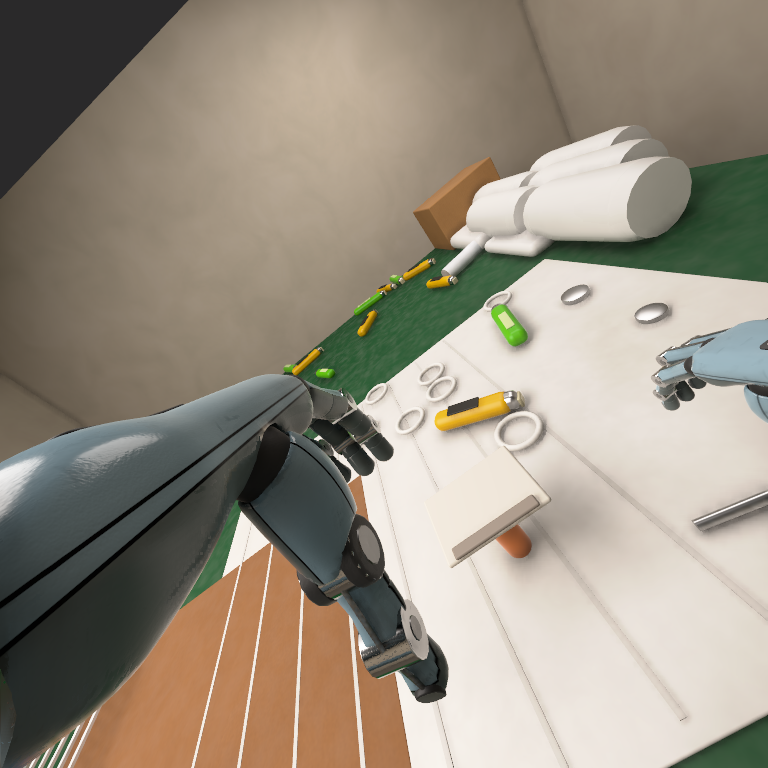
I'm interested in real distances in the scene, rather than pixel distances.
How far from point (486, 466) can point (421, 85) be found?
2710 millimetres

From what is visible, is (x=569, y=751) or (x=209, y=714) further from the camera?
(x=209, y=714)

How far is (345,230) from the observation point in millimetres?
2476

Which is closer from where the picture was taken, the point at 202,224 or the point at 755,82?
the point at 755,82

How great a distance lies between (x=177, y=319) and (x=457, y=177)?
7.262 feet

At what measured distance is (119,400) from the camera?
268.9 cm

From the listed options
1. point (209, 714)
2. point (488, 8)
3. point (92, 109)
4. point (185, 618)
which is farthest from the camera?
point (488, 8)

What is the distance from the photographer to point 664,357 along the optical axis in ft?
1.19

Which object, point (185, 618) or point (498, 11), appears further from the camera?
point (498, 11)

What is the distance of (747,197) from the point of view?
779 millimetres

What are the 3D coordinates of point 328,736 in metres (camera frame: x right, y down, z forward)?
(-0.086, 0.544, 0.511)

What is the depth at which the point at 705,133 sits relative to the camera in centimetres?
175.2

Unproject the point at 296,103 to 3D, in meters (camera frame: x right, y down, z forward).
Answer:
(-0.562, -1.802, 2.128)

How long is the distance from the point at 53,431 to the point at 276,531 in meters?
3.45

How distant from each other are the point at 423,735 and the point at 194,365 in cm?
281.4

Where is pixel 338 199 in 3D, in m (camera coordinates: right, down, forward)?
(-0.328, -1.329, 2.387)

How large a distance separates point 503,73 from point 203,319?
2751 mm

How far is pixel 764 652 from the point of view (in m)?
0.32

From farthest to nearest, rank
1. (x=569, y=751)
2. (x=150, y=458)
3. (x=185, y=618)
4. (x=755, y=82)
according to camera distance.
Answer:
(x=755, y=82) → (x=185, y=618) → (x=569, y=751) → (x=150, y=458)

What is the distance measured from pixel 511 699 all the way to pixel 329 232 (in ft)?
8.57

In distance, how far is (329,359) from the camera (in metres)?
1.97

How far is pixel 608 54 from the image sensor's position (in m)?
1.90

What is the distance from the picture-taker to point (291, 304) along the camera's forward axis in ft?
8.60
